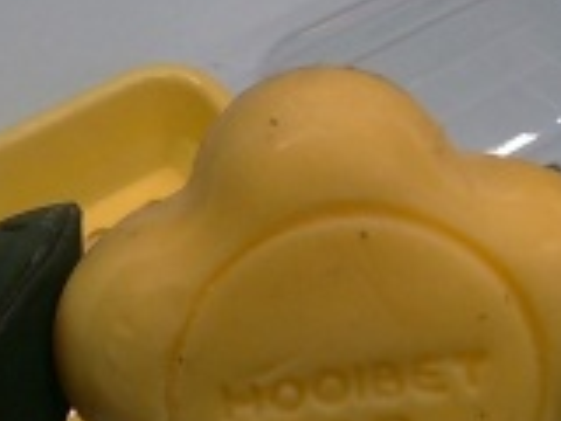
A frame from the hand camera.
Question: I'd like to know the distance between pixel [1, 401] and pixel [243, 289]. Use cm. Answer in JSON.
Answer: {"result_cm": 2.5}

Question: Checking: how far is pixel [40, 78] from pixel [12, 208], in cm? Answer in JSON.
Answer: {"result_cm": 6.6}

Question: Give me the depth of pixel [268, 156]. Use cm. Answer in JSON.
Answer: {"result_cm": 6.9}

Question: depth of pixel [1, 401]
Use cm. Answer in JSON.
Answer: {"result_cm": 7.0}

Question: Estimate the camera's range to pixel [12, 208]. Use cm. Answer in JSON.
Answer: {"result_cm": 20.4}

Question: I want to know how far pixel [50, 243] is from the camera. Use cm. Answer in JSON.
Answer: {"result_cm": 8.4}

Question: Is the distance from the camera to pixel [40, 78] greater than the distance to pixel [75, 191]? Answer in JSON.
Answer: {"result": true}

